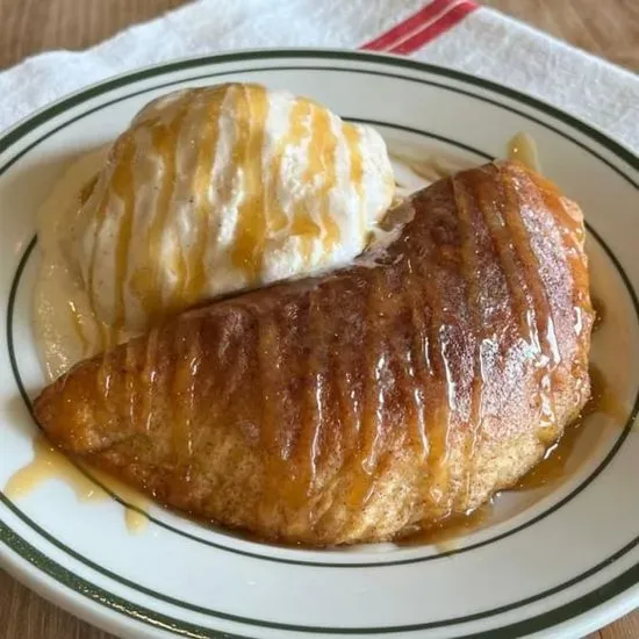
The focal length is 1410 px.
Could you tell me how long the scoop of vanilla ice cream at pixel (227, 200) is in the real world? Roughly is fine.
9 centimeters
